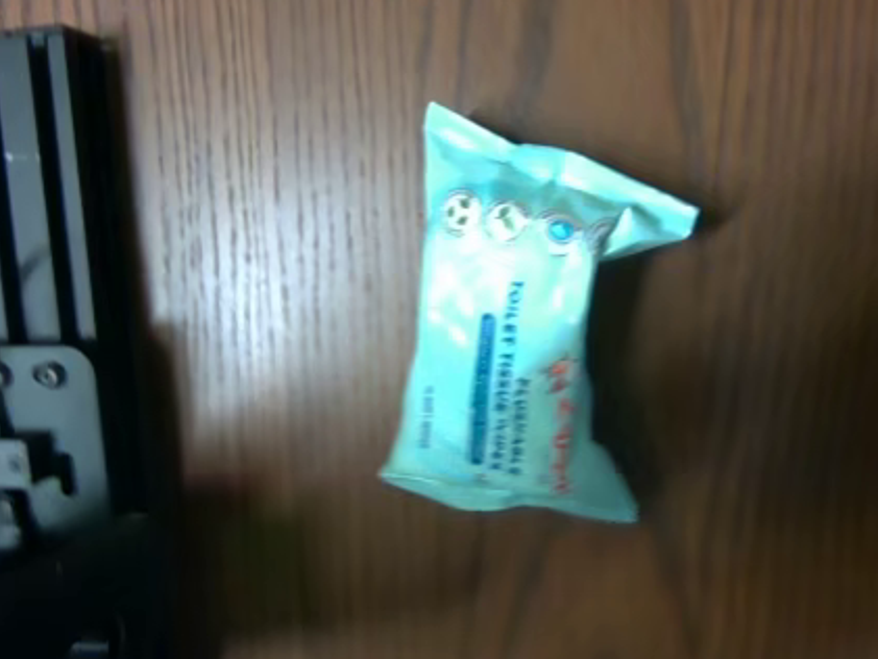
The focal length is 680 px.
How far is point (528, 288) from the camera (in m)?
0.19
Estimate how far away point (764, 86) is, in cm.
21.4
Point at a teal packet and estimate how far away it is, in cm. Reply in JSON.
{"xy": [534, 213], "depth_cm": 18.7}
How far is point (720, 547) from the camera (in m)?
0.24
